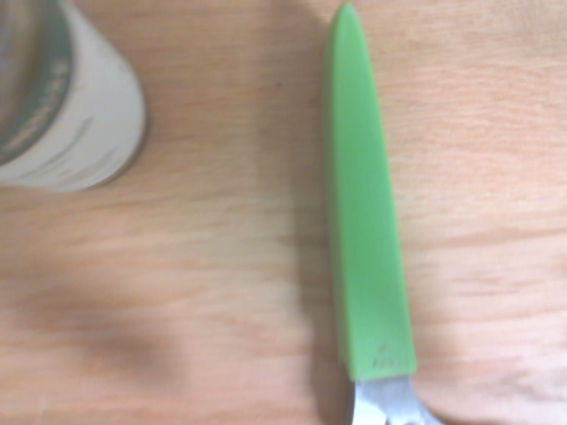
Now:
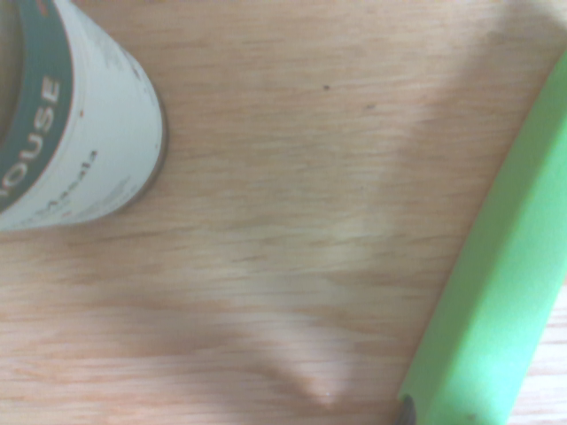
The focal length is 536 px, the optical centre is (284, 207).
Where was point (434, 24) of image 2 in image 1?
[365, 34]
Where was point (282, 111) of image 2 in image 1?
[242, 103]
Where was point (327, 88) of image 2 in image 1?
[279, 84]
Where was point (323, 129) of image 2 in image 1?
[276, 118]
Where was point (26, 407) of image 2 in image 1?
[24, 351]
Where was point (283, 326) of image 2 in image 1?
[243, 281]
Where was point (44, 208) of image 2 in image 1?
[49, 160]
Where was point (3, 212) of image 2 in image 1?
[21, 155]
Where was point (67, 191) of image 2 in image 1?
[67, 148]
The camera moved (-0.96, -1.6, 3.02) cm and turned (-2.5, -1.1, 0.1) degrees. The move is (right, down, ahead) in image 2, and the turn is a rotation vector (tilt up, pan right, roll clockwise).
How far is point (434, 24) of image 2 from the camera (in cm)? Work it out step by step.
Same point in image 1: (365, 34)
Lens distortion: small
With the camera's turn undone = (365, 34) rotated by (2.5, 1.1, -0.1) degrees = (377, 7)
Parallax in x = 377 - 434 = -57 px
Pixels from centre = 377 - 284 = 93 px
Depth = (focal length × move right - pixels from centre × move ahead) / parallax = (536 × (-0.96) - 93 × 3.02) / (-57) = (-514.56 - 280.86) / (-57) = -795.42 / (-57) = 14.0 cm
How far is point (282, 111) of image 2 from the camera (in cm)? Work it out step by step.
Same point in image 1: (242, 103)
Lens distortion: small
With the camera's turn undone = (242, 103) rotated by (2.5, 1.1, -0.1) degrees = (252, 79)
Parallax in y = 79 - 111 = -32 px
Pixels from centre = 79 - 207 = -128 px
Depth = (focal length × move down - pixels from centre × move ahead) / parallax = (536 × (-1.6) - (-128) × 3.02) / (-32) = (-857.6 - (-386.56)) / (-32) = -471.04 / (-32) = 14.7 cm
